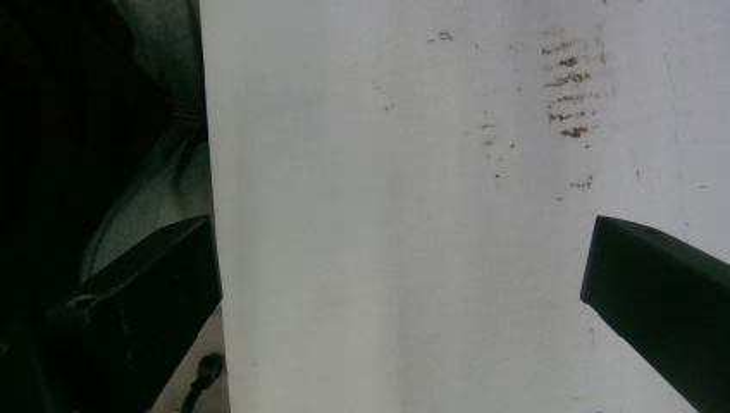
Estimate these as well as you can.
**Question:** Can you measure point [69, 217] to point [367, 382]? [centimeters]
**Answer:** 27.4 cm

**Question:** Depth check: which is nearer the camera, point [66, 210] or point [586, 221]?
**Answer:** point [586, 221]

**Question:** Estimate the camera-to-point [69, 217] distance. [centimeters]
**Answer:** 30.6 cm

